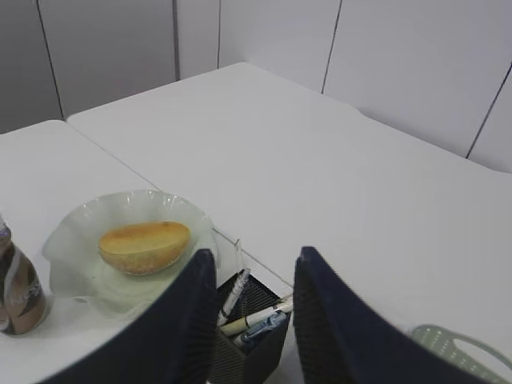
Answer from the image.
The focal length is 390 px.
Input: Can you see if the pen holder at (263,359) is left of the fingertips? Yes or no?
Output: no
Input: tell me up or down in the wrist image to point at the pen holder at (263,359)
Output: down
Input: How far forward, along the gripper's axis, is the pen holder at (263,359) from the tips of the jaws? (Unit: centimeters) Leave out the unit.
Output: 19.3
